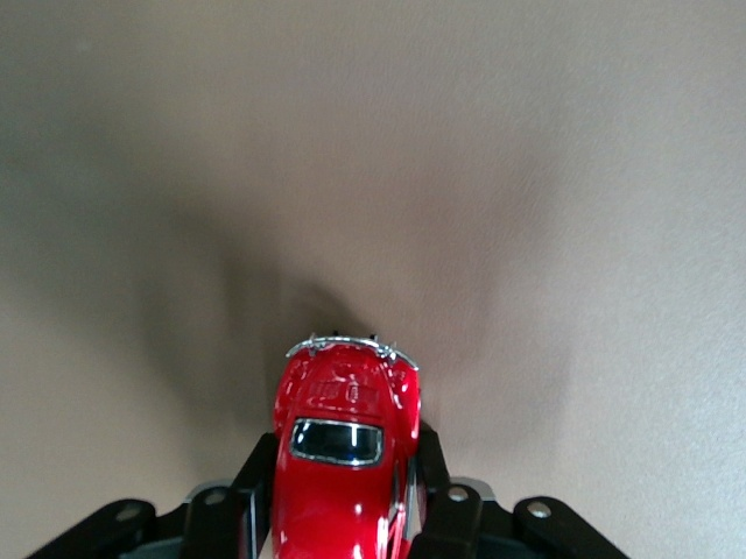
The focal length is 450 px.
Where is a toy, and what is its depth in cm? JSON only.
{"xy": [345, 457], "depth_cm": 12.0}
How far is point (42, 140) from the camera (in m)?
0.153
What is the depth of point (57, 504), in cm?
19.4
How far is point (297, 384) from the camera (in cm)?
13.3
